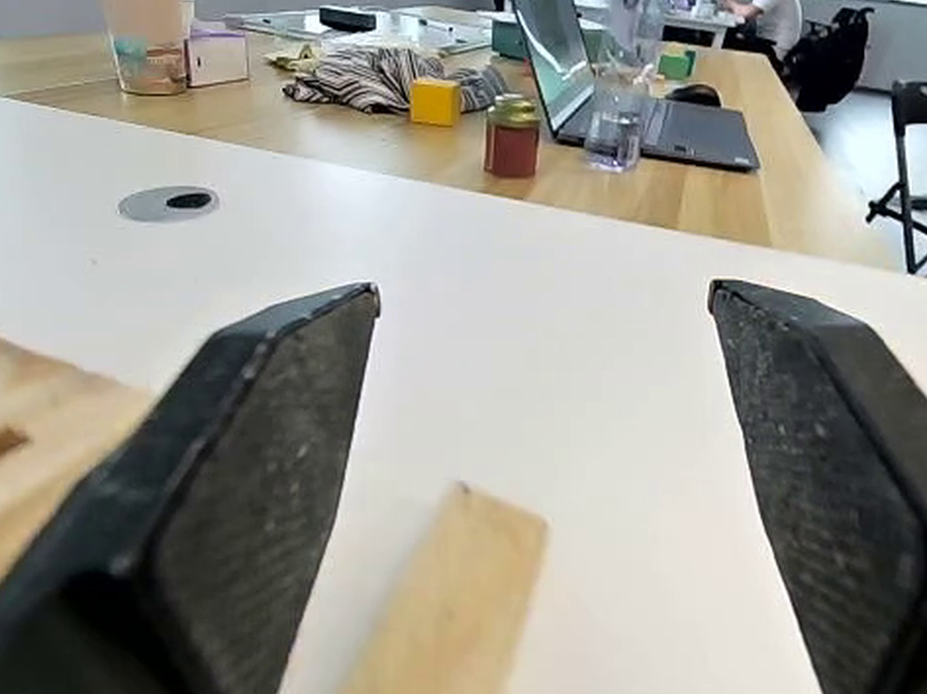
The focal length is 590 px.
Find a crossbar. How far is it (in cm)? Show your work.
Pixel: (436, 612)
Opposite edges: (386, 602), (511, 668)
Span in the image = sqrt((511 - 386)^2 + (668 - 602)^2) = 141 px
Real span: about 3.4 cm
Depth = focal length * real span / span in the image = 590 * 3.4 / 141 = 14.2 cm
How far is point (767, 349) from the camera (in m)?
0.079
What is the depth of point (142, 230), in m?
0.375
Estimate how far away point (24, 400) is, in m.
0.196
